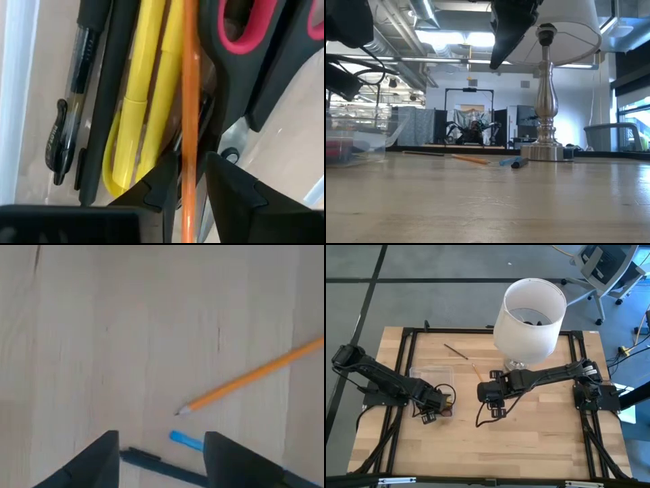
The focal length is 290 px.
The lateral correction needed for the dark pen at pixel <162, 467> is to the right.
Compared with the fingertips, the orange pencil at pixel <263, 370> sits off to the side by 11.2 centimetres right.
Only counting the approach direction, the dark pen at pixel <162, 467> is forward of the fingertip plane by 12.5 centimetres.
